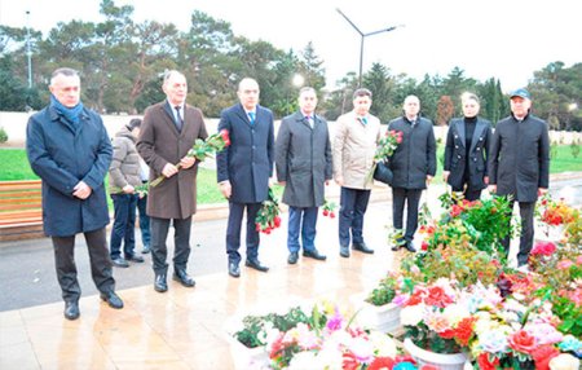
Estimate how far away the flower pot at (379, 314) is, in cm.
280.1
